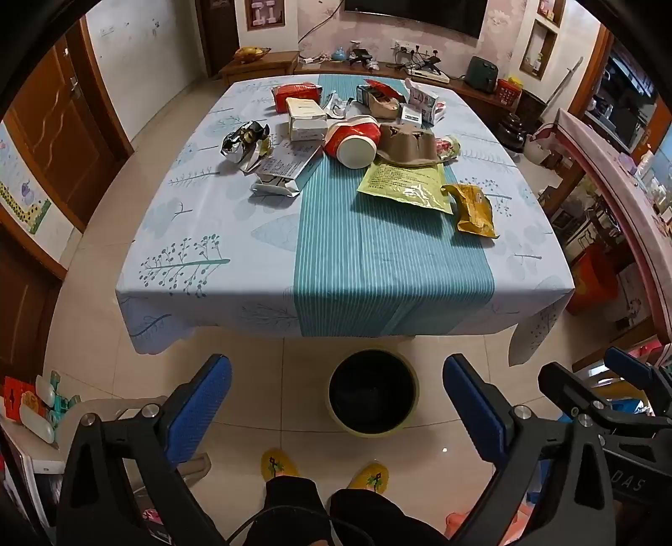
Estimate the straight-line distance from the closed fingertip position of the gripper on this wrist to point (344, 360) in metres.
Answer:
0.513

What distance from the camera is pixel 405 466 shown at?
0.681 m

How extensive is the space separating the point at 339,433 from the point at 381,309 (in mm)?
645

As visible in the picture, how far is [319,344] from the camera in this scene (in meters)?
0.873

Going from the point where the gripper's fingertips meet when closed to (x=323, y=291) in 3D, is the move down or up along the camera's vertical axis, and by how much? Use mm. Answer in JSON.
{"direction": "up", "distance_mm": 27}

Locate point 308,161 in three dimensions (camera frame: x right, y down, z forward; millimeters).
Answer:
(-35, -159, 310)

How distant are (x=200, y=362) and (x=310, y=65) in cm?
194.5

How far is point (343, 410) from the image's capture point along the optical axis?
75.9cm

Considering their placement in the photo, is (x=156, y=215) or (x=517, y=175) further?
(x=517, y=175)

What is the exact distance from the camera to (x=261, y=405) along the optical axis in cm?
77.0

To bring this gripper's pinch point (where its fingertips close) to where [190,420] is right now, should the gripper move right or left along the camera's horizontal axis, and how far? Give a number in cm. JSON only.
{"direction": "left", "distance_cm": 5.0}

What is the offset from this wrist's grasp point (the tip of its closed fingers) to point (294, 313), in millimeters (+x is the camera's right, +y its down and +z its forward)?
(-45, -2, 152)

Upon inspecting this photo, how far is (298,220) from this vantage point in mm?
290

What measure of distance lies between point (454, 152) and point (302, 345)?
0.739m

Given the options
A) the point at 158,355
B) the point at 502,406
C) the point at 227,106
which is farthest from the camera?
the point at 158,355

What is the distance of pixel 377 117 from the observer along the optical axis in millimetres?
409

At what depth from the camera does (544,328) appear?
34.0 cm

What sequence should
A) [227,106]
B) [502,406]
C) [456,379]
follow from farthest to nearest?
[227,106]
[456,379]
[502,406]

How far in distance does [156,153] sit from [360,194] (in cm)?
200.6

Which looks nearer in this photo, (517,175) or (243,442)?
(517,175)

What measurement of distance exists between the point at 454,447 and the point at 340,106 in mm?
1051

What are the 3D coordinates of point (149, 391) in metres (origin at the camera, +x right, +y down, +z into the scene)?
(-0.718, 0.415, 0.751)

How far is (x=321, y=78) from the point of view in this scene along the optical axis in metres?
0.521

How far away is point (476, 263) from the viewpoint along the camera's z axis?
0.272 metres

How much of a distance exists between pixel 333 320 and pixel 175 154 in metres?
1.853

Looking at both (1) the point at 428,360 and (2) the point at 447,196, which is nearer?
(2) the point at 447,196

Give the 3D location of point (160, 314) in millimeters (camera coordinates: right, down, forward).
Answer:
(-237, 41, 294)
